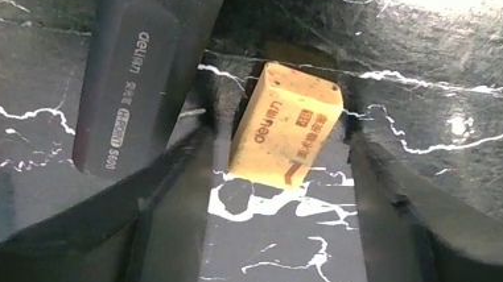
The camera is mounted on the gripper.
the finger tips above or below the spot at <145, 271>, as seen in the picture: above
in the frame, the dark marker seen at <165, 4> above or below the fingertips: above
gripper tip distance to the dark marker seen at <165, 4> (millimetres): 57
